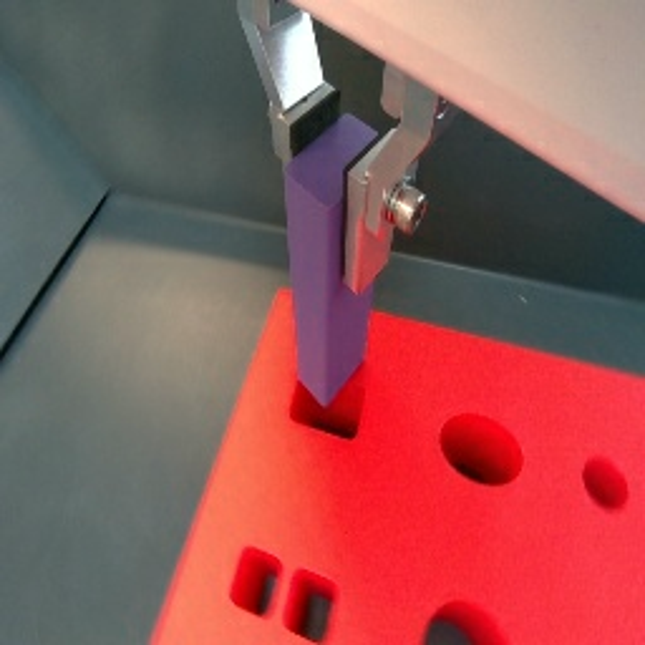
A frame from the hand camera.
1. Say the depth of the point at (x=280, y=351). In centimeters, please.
22.0 cm
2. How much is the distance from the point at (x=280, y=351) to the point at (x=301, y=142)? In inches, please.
4.2 in
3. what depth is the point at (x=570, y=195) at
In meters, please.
0.251 m
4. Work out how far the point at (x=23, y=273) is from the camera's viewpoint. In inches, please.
12.4 in
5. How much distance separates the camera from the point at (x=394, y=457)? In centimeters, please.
18.7 cm
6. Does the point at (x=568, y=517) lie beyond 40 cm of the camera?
nope
